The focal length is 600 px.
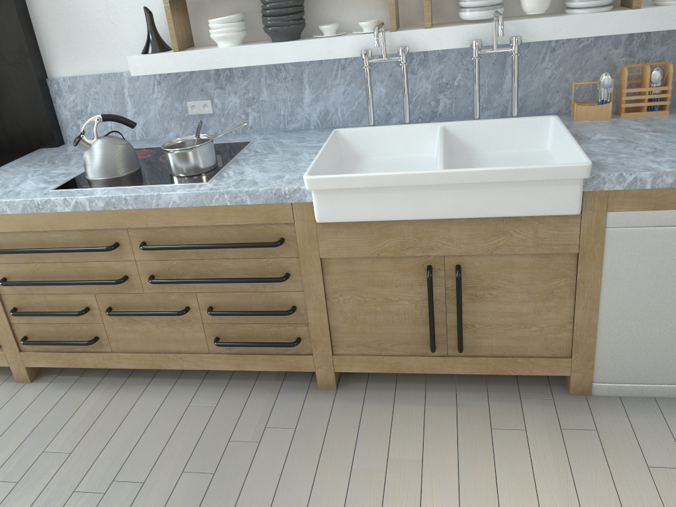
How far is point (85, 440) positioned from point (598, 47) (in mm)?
2874

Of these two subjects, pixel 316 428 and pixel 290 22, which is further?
pixel 290 22

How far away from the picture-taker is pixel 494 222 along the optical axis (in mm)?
2225

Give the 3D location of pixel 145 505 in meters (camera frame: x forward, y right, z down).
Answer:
(2.21, -0.70, 0.92)

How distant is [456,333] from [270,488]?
0.94m

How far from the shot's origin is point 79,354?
2844 mm

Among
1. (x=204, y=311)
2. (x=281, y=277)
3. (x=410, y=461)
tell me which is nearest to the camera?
(x=410, y=461)

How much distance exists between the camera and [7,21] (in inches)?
121

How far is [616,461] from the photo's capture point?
2169mm

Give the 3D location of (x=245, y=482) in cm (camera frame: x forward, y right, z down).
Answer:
(226, -35, 85)

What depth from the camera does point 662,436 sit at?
2.25m

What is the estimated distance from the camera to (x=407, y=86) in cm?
273

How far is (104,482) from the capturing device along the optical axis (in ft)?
7.65

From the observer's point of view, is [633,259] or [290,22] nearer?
[633,259]

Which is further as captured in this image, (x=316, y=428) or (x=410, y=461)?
(x=316, y=428)

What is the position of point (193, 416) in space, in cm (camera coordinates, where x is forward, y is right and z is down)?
(263, -63, 71)

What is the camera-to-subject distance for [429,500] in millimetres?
2098

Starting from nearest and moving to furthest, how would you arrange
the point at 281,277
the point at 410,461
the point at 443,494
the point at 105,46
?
the point at 443,494
the point at 410,461
the point at 281,277
the point at 105,46

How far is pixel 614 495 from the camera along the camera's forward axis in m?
2.04

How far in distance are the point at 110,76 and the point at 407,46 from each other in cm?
162

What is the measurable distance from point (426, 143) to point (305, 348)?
42.9 inches

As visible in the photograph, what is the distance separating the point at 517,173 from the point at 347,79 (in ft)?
4.06

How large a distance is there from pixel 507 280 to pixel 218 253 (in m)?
1.17
